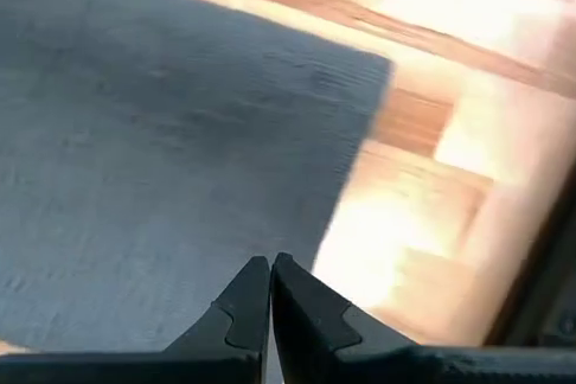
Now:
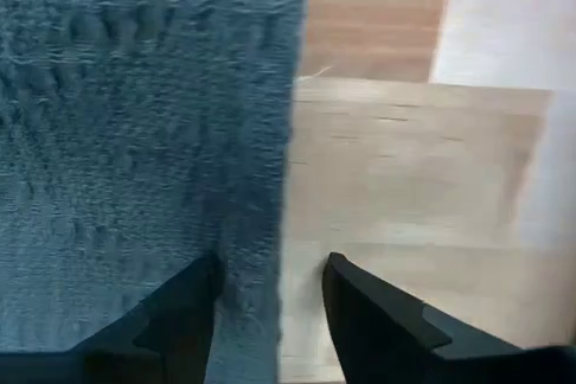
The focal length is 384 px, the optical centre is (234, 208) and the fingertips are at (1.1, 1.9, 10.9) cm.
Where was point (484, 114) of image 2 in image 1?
[457, 183]
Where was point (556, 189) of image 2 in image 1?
[490, 234]
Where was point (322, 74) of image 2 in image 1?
[380, 140]
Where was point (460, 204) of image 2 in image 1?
[437, 230]
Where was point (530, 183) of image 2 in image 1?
[476, 227]
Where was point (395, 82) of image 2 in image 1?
[415, 154]
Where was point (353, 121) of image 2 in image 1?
[389, 168]
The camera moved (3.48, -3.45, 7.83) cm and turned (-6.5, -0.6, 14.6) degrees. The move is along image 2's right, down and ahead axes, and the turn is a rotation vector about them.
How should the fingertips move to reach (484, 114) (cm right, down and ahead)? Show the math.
Match in image 1: (457, 183)
Lens distortion: small
Corrected for the turn = (457, 183) rotated by (6.5, 0.6, -14.6) degrees = (448, 81)
Parallax in x = 448 - 484 = -36 px
Pixels from centre = 448 - 234 = 214 px
Depth = (focal length × move right - pixels from centre × move ahead) / parallax = (384 × 3.48 - 214 × 7.83) / (-36) = (1336.32 - 1675.62) / (-36) = -339.3 / (-36) = 9.4 cm
Right of the camera = (x - centre x) × depth / focal length = (484 - 234) × 9.4 / 384 = 6.1 cm
Down from the camera = (y - centre y) × depth / focal length = (114 - 208) × 9.4 / 384 = -2.3 cm
Offset = (right, down, depth) - fingertips = (6.1, -2.3, 9.4) - (1.1, 1.9, 10.9) = (5.0, -4.2, -1.5) cm
If I closed now, would that point be between the fingertips? no
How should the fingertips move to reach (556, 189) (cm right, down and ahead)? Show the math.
Match in image 1: (490, 234)
Lens distortion: small
Corrected for the turn = (490, 234) rotated by (6.5, 0.6, -14.6) degrees = (491, 124)
Parallax in x = 491 - 556 = -65 px
Pixels from centre = 491 - 234 = 257 px
Depth = (focal length × move right - pixels from centre × move ahead) / parallax = (384 × 3.48 - 257 × 7.83) / (-65) = (1336.32 - 2012.31) / (-65) = -675.99 / (-65) = 10.4 cm
Right of the camera ≈ 8.9 cm
Down from the camera ≈ -0.5 cm
Offset = (right, down, depth) - fingertips = (8.9, -0.5, 10.4) - (1.1, 1.9, 10.9) = (7.8, -2.4, -0.5) cm
If I closed now, would that point be between the fingertips? no
